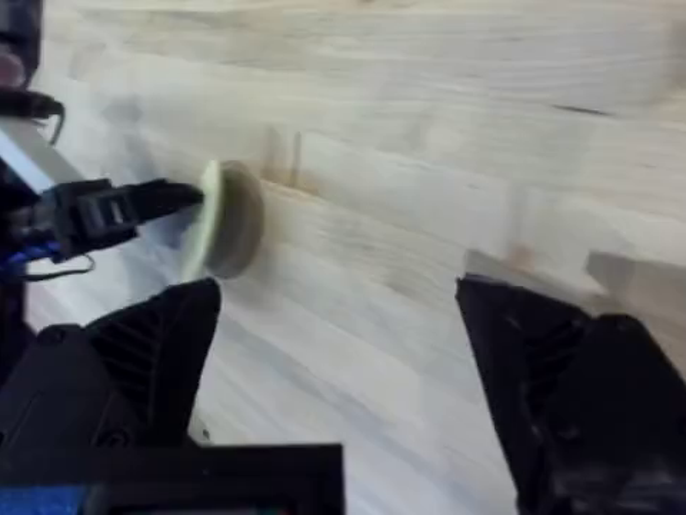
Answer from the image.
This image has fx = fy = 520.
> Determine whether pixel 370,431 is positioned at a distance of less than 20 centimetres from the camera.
Nope.
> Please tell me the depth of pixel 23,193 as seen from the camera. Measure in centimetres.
50.8 centimetres.
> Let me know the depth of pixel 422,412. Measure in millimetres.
358 millimetres.
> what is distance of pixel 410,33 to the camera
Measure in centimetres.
35.0 centimetres.
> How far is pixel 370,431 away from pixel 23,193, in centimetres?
40.4 centimetres.
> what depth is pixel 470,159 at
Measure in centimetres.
32.5 centimetres.
